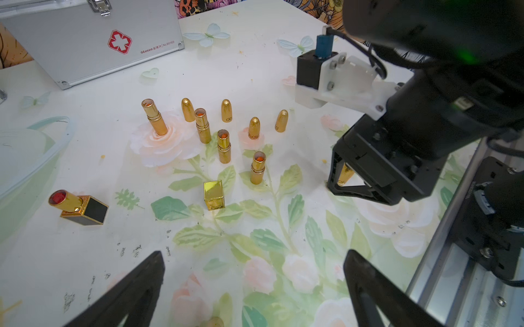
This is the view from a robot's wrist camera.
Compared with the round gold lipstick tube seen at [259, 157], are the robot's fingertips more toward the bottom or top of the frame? Bottom
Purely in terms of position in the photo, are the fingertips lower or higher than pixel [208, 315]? Higher
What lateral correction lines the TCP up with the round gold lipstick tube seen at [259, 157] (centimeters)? Right 0.4 cm
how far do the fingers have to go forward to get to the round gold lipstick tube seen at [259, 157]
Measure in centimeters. ~15.1 cm
